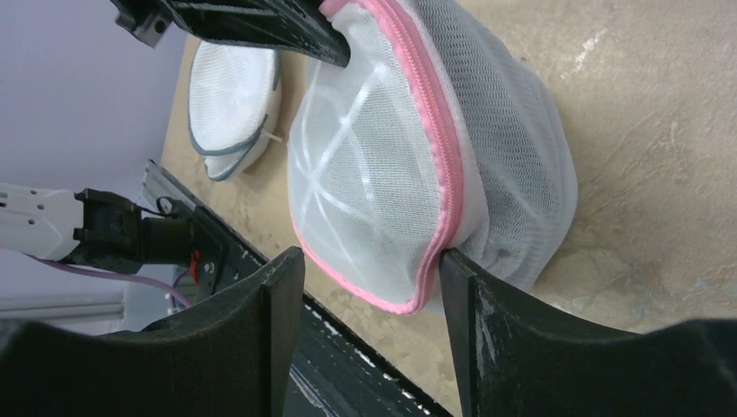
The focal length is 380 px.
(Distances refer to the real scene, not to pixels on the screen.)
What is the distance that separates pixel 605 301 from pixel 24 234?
19.32 inches

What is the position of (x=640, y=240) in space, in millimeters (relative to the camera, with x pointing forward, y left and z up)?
(179, -127, -12)

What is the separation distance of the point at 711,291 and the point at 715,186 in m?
0.046

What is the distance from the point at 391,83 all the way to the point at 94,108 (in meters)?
0.711

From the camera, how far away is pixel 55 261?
403mm

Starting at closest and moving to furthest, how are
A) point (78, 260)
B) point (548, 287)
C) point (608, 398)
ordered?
1. point (608, 398)
2. point (548, 287)
3. point (78, 260)

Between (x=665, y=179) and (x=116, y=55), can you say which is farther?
(x=116, y=55)

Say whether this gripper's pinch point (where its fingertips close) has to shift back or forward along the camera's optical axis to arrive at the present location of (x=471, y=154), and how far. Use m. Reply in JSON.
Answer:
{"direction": "back", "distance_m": 0.026}

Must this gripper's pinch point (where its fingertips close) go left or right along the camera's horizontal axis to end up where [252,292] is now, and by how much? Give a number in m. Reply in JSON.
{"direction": "left", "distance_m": 0.029}

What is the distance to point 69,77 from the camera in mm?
598

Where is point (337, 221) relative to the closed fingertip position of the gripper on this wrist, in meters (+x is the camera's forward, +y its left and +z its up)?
(0.021, 0.015, 0.012)

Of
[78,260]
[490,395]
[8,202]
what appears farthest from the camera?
[78,260]

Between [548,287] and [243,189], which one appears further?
[243,189]

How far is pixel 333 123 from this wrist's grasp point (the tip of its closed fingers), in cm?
5.6

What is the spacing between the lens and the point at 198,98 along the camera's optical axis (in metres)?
0.450

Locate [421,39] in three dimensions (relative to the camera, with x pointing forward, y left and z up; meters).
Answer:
(0.119, -0.015, 0.056)

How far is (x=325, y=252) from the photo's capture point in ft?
0.619

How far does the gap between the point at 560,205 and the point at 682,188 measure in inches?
2.56

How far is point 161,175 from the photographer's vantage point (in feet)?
2.201

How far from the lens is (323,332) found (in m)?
0.329

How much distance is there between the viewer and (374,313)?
0.295 meters

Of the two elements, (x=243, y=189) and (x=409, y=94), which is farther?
(x=243, y=189)

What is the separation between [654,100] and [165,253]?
51.3cm

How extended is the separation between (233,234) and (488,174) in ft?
1.301

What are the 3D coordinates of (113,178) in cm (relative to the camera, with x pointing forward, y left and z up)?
(68.7, 48.3, 6.7)

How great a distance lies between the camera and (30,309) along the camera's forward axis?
64.9 centimetres

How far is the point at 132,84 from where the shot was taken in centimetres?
65.5
